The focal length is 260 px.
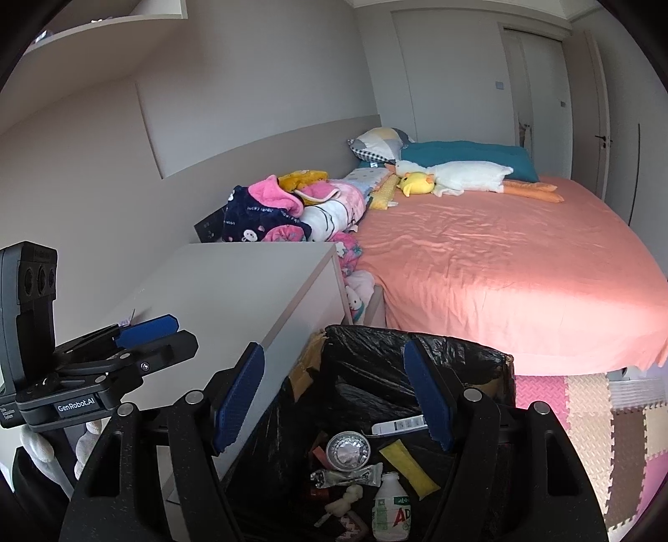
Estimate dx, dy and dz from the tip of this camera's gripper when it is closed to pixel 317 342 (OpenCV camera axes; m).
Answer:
(-0.029, 0.067, 0.293)

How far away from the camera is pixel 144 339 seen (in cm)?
16.7

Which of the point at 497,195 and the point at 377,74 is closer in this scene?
the point at 497,195

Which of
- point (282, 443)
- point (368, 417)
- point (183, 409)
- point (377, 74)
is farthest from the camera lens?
point (377, 74)

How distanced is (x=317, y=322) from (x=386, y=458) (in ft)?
0.955

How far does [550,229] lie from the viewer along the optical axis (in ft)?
2.733

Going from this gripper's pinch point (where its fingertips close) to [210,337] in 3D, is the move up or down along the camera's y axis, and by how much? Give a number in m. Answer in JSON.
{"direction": "down", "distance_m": 0.045}

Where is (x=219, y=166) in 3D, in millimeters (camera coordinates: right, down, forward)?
(-392, -390, 753)

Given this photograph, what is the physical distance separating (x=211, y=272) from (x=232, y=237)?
275mm

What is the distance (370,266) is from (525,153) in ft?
5.468

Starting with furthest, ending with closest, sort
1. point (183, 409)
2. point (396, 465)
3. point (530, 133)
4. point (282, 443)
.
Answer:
point (530, 133)
point (396, 465)
point (282, 443)
point (183, 409)

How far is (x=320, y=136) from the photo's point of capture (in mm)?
1331

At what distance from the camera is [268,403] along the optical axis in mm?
328

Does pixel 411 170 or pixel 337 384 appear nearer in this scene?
pixel 337 384

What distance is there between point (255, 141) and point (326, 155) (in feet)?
2.091

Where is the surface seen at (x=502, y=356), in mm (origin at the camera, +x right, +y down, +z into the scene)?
(233, 105, 290)

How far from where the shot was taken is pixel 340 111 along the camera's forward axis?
155.7cm

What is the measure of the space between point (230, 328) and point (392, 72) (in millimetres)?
2927

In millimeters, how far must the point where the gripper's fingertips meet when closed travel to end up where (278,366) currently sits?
248

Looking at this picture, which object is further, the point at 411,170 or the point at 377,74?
the point at 377,74

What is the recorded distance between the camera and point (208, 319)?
0.368 meters

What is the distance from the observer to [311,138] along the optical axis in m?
1.252

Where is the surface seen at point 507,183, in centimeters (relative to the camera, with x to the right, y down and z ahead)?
(104.3, -58.9, 121.5)

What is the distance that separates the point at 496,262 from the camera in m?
0.774

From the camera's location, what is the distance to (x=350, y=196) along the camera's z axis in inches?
40.41

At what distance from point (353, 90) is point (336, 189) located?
4.912ft

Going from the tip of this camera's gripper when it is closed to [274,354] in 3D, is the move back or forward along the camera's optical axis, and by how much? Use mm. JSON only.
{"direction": "forward", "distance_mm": 208}
